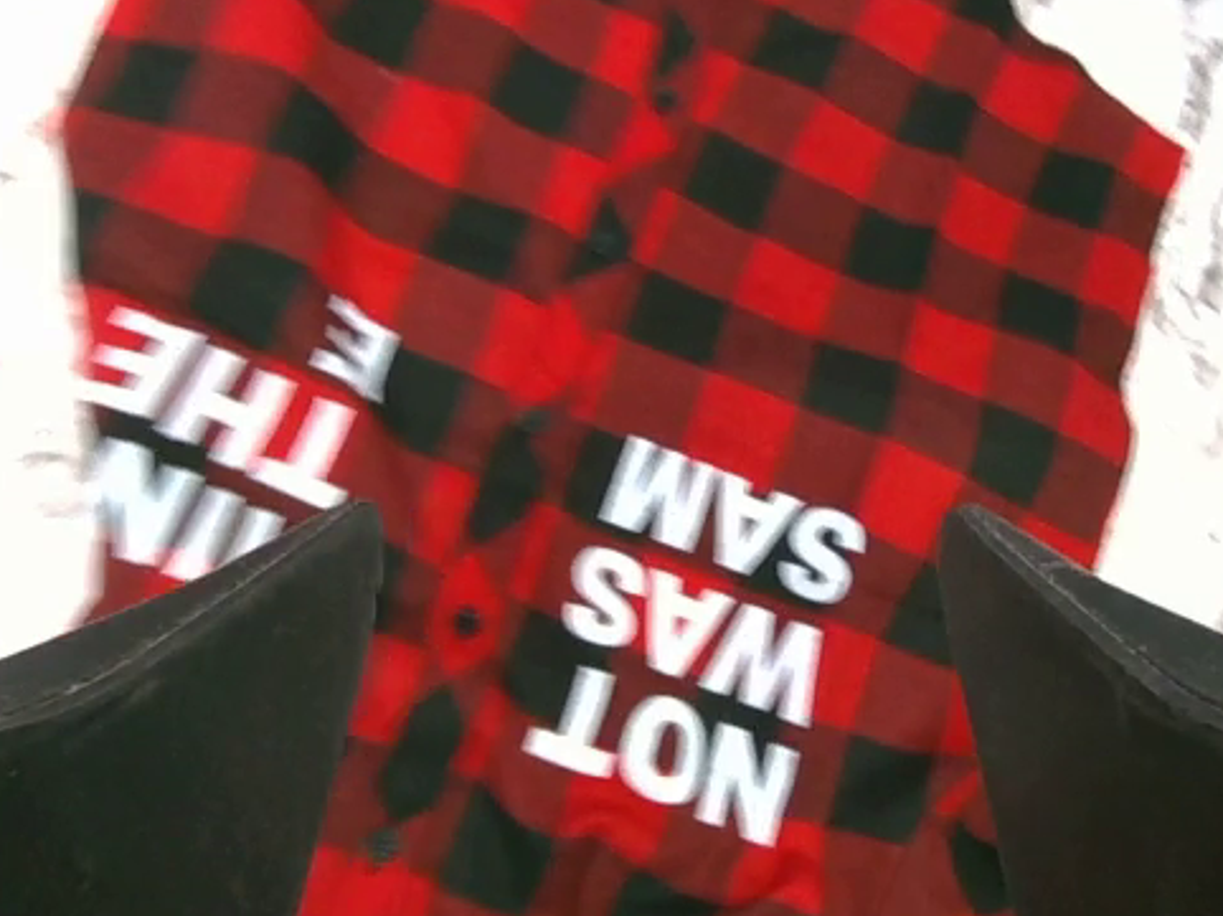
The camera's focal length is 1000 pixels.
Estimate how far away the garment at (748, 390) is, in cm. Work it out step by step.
True span ~ 41.4 cm
Edge pixels: (92, 390), (1117, 390)
Span in pixels = 1117 - 92 = 1025 px
Depth = focal length * true span / span in pixels = 1000 * 41.4 / 1025 = 40.4 cm
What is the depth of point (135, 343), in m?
0.34
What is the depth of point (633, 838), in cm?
35.5
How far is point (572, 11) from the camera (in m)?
0.45
